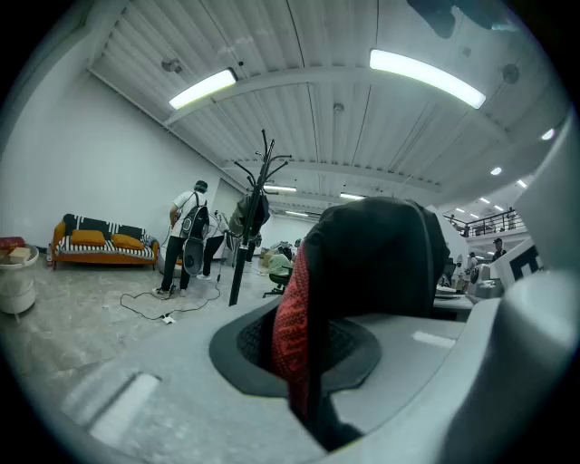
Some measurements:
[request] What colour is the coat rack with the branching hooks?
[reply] The coat rack is black.
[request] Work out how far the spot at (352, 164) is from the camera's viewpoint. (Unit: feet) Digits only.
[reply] 8.4
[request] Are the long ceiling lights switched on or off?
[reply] The long ceiling lights are switched on.
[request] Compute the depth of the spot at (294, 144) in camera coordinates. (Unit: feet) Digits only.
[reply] 7.9
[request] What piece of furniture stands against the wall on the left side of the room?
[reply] A sofa stands against the wall on the left.
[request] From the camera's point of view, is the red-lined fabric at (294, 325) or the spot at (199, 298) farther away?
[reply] spot at (199, 298)
